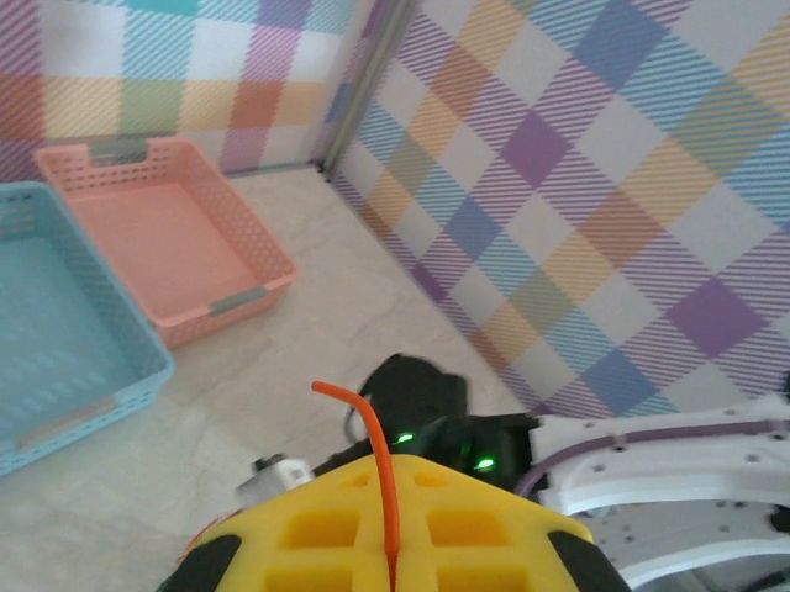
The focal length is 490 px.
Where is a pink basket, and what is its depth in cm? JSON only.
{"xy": [190, 249], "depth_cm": 69.6}
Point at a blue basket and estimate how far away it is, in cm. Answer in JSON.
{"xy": [83, 360], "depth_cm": 53.2}
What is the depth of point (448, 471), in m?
0.08
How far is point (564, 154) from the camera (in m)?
0.72
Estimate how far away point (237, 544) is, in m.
0.06
